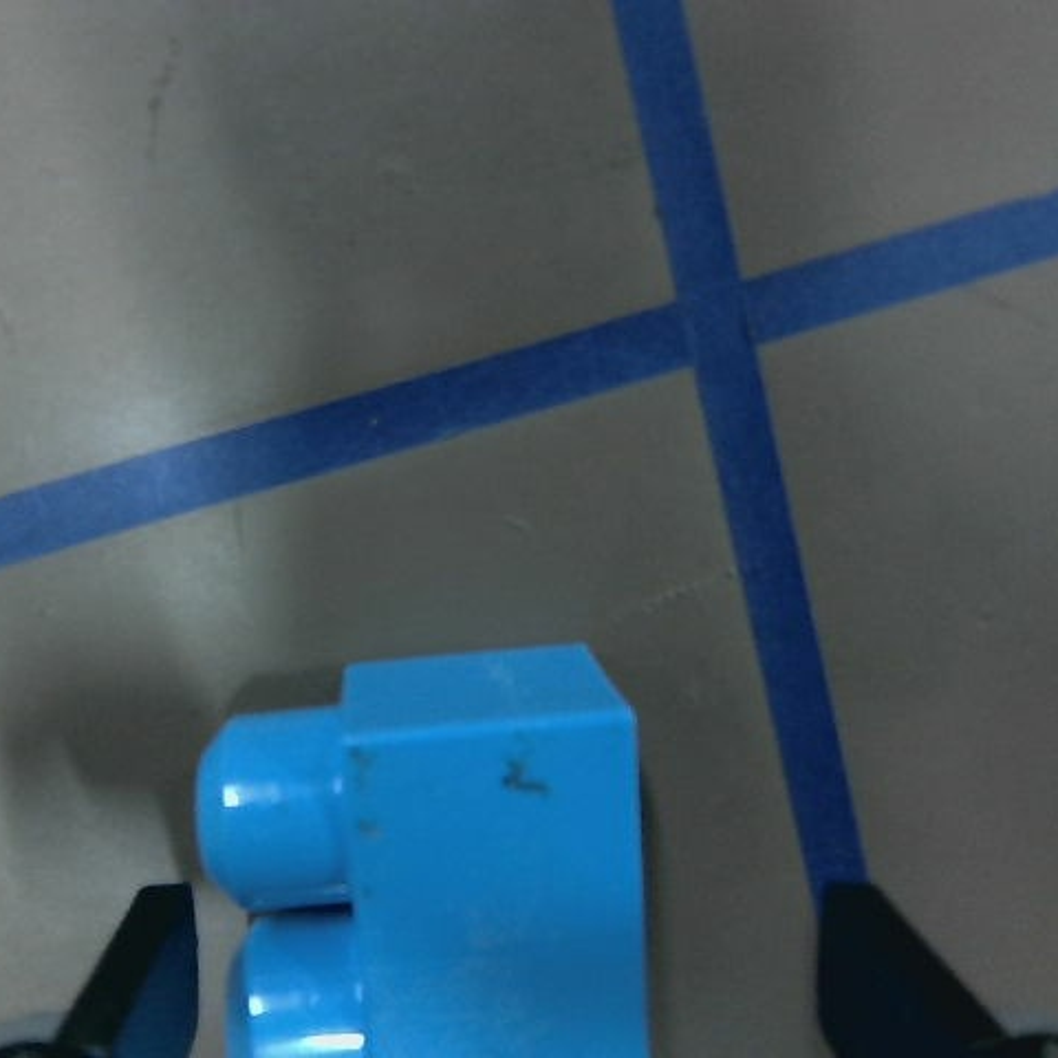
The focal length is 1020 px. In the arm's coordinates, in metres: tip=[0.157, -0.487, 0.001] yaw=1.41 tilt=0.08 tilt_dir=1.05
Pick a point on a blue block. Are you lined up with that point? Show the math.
Blue block: pixel (452, 810)
Spot straight below the gripper: (515, 899)
Gap right in the picture ≈ -0.011 m
Gap up in the picture ≈ 0.026 m
Picture right, in the arm's axes = (cos(yaw), sin(yaw)) = (cos(1.41), sin(1.41)) = (0.160, 0.987)
Picture up, in the arm's axes = (-sin(yaw), cos(yaw)) = (-0.987, 0.160)
Move = gap right × picture right + gap up × picture up = -0.011 × (0.160, 0.987) + 0.026 × (-0.987, 0.160) = (-0.027, -0.007) m
Goal = tip + move = (0.157, -0.487) + (-0.027, -0.007) = (0.130, -0.494) m
Distance to move = √((-0.027)² + (-0.007)²) = 0.028 m
Lined up (within 0.02 m)? 0.028 ≥ 0.02, so no
